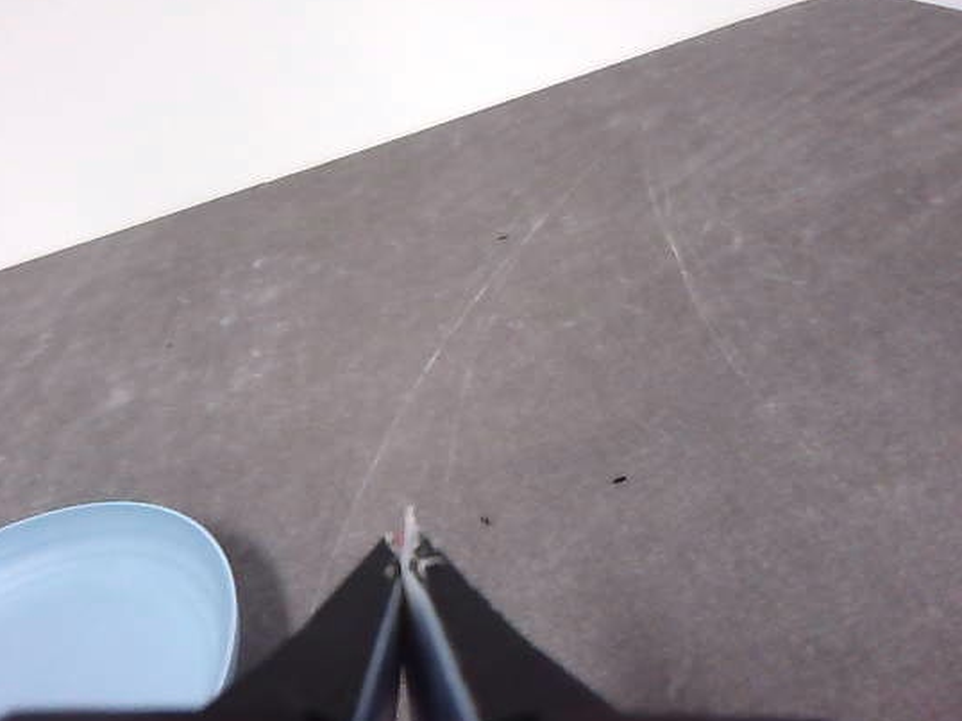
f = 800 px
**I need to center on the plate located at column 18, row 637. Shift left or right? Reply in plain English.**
To reach the plate located at column 18, row 637, the hand has to go left.

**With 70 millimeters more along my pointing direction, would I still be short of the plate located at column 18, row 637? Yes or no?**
yes

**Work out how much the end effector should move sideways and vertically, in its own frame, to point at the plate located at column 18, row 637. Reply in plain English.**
The alignment correction needed for the plate located at column 18, row 637 in the gripper's frame is 153 millimeters to the left and 132 millimeters down.

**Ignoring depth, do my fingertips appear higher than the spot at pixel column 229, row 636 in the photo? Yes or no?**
Yes.

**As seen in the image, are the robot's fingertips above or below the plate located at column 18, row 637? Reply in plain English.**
The robot's fingertips appear above the plate located at column 18, row 637 in the image.

